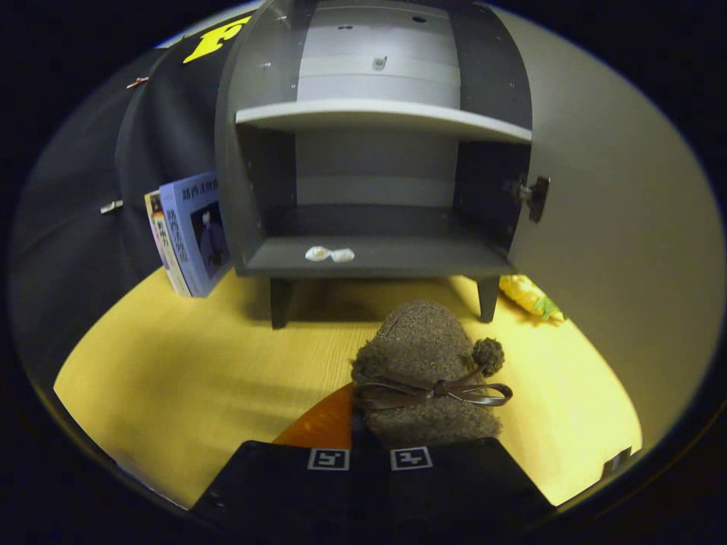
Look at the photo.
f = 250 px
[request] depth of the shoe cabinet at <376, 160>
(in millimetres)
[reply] 477 millimeters.
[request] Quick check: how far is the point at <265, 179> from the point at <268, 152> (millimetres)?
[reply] 48 millimeters.
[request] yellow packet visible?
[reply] Yes.
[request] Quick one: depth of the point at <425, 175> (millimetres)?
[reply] 496 millimeters.
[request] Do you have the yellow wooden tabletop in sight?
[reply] Yes.
